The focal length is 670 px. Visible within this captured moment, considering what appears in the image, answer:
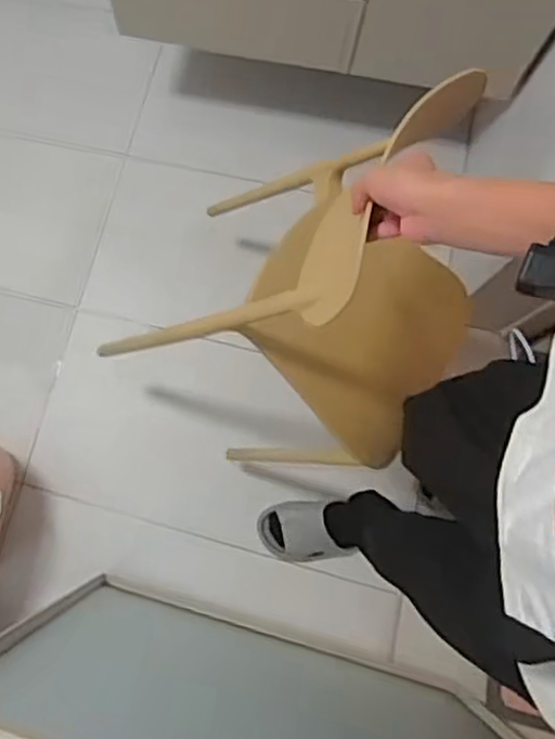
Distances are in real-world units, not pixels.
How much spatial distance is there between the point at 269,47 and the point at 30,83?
27.02 inches

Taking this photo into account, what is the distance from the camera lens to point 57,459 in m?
1.381

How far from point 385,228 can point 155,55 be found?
1088 mm

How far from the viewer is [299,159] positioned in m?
1.482

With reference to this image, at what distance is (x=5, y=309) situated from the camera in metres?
1.455

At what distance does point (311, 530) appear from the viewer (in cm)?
138.0

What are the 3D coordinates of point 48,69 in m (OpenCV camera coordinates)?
(-0.577, -0.758, 1.540)

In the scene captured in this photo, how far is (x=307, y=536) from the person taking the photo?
1.380 metres

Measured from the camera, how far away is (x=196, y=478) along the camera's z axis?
1.413 meters

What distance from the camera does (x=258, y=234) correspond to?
1.512 m

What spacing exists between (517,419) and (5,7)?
1652 millimetres

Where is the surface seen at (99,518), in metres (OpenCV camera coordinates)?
(-0.370, 0.291, 1.378)

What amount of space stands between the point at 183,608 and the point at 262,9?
1.101 metres

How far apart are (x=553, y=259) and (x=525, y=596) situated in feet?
0.910

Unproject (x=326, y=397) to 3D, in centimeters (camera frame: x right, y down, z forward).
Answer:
(5.9, 2.9, 96.7)

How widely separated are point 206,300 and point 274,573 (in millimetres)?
567

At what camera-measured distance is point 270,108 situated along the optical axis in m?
1.497

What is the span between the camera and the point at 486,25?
3.504ft
